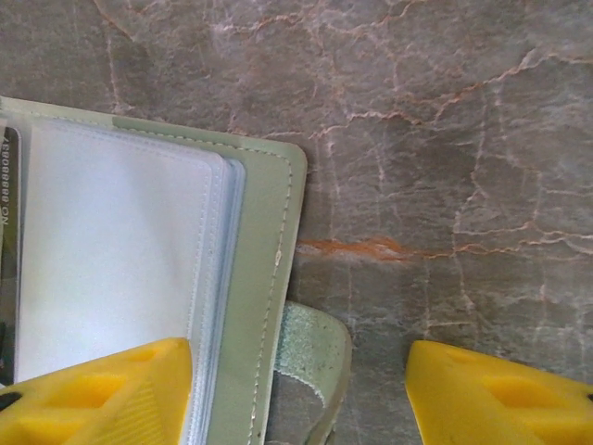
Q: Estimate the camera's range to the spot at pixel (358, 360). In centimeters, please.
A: 9.6 centimeters
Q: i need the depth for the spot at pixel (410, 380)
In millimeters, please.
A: 92 millimeters
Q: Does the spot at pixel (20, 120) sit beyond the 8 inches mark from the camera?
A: no
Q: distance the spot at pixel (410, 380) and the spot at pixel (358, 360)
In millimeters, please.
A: 14 millimeters
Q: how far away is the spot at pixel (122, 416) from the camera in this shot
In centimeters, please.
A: 6.0 centimeters
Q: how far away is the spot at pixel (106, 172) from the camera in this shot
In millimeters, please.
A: 103 millimeters
